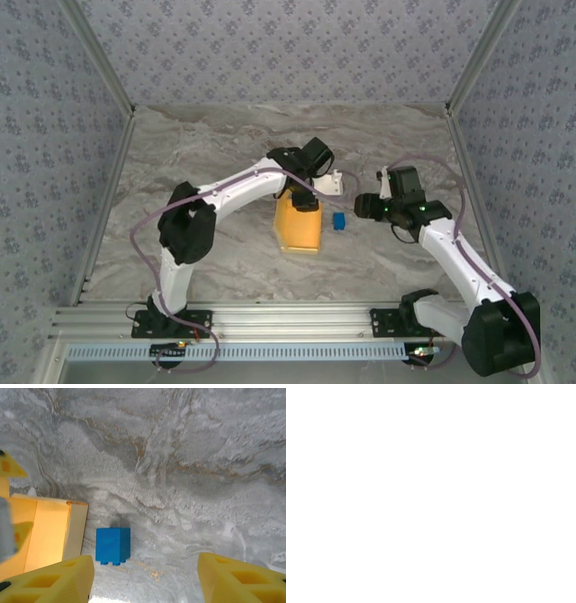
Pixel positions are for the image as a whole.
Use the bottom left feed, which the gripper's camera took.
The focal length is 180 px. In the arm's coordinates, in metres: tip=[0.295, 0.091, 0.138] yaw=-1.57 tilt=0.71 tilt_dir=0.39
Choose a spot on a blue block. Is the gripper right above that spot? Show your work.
Blue block: pixel (112, 545)
Where the gripper would land: (177, 545)
Gap right in the image ≈ -0.069 m
Gap up in the image ≈ 0.001 m
Image right, in the arm's axes = (cos(yaw), sin(yaw)) = (cos(-1.57), sin(-1.57)) = (0.001, -1.000)
Image up, in the arm's axes = (-sin(yaw), cos(yaw)) = (1.000, 0.001)
Move = gap right * image right + gap up * image up = -0.069 * (0.001, -1.000) + 0.001 * (1.000, 0.001) = (0.001, 0.069) m
Target = tip + move = (0.295, 0.091) + (0.001, 0.069) = (0.296, 0.160) m
Length of the move = sqrt(0.001^2 + 0.069^2) = 0.069 m
Lined up (within 0.02 m)? 0.069 >= 0.02, so no
